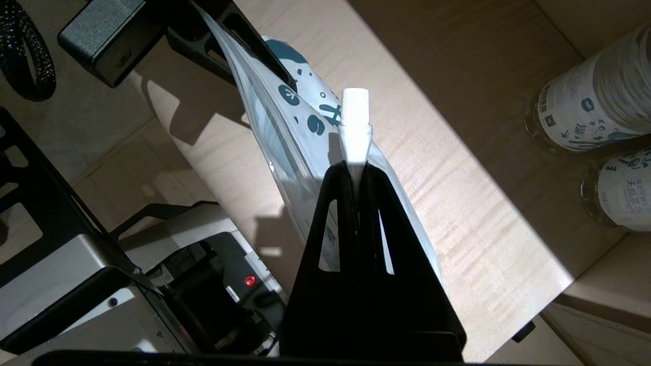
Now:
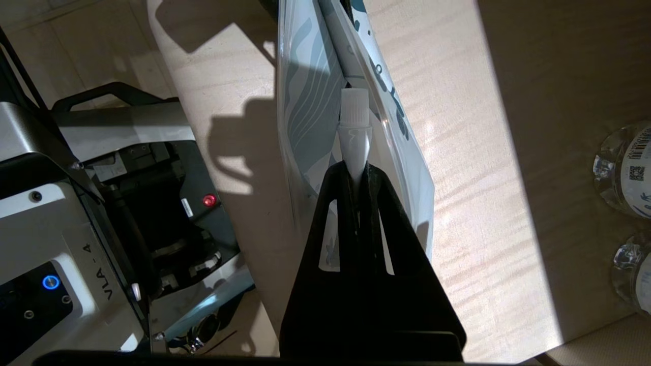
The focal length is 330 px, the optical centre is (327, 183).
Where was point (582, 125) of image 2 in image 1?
[503, 102]
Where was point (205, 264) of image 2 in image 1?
[263, 346]
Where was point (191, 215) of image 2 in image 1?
[238, 300]
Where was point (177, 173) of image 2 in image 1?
[216, 268]
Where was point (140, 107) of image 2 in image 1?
[173, 218]
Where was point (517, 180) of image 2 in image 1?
[471, 158]
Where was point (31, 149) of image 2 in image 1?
[104, 264]
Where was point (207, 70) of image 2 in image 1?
[218, 155]
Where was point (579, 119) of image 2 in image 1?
[498, 98]
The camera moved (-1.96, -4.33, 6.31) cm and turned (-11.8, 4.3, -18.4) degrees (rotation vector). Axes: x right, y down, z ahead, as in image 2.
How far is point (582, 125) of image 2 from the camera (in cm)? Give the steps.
Same point in image 1: (503, 102)
Lens distortion: small
With the camera's turn undone = (503, 102) rotated by (11.8, -4.3, 18.4) degrees = (509, 90)
Shift in x = 509 - 582 = -73 px
Pixels from centre = 509 - 327 = 182 px
Depth = (focal length × move right - pixels from centre × move ahead) / shift = (330 × (-1.96) - 182 × 6.31) / (-73) = (-646.8 - 1148.42) / (-73) = -1795.22 / (-73) = 24.6 cm
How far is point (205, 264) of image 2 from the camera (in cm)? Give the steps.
Same point in image 1: (263, 346)
Lens distortion: small
With the camera's turn undone = (263, 346) rotated by (11.8, -4.3, 18.4) degrees = (207, 242)
Shift in y = 242 - 264 = -22 px
Pixels from centre = 242 - 183 = 59 px
Depth = (focal length × move down - pixels from centre × move ahead) / shift = (330 × (-4.33) - 59 × 6.31) / (-22) = (-1428.9 - 372.29) / (-22) = -1801.19 / (-22) = 81.9 cm
